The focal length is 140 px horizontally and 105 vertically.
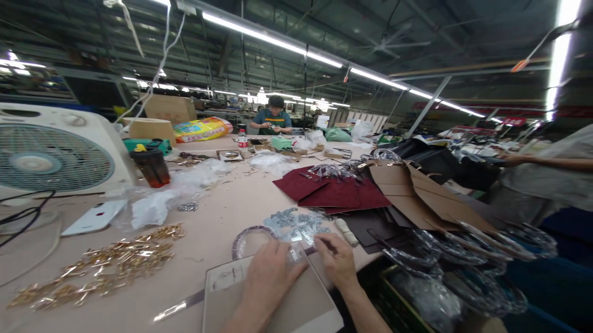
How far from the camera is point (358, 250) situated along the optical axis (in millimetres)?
424

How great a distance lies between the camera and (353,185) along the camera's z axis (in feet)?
1.990

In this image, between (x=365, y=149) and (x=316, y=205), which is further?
(x=365, y=149)

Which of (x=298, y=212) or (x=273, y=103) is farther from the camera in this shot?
(x=273, y=103)

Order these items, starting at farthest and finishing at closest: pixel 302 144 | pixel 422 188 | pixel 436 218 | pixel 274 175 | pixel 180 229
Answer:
pixel 302 144
pixel 274 175
pixel 422 188
pixel 436 218
pixel 180 229

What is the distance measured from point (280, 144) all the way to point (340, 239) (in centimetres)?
95.1

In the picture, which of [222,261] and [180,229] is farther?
[180,229]

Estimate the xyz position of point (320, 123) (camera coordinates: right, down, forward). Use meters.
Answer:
(0.358, -0.966, 2.479)

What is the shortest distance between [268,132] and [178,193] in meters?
1.625

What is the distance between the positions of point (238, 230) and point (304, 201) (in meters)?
0.264

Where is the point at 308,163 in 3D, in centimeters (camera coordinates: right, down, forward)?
(6.4, -2.3, 104.9)

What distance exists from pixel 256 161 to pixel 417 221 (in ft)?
2.709

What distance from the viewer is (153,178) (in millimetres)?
581

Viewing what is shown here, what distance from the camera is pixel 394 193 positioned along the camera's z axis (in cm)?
59.8

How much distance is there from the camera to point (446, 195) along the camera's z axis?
59.8 cm

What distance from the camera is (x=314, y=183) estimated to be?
0.659 meters

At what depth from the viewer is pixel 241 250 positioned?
0.355 meters

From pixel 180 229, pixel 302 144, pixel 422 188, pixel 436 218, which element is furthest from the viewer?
pixel 302 144

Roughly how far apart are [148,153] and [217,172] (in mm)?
279

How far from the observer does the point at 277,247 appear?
0.329m

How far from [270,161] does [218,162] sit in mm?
300

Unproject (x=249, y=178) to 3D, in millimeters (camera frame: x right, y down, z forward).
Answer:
(-259, 88, 753)

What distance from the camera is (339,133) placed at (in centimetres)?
195.9
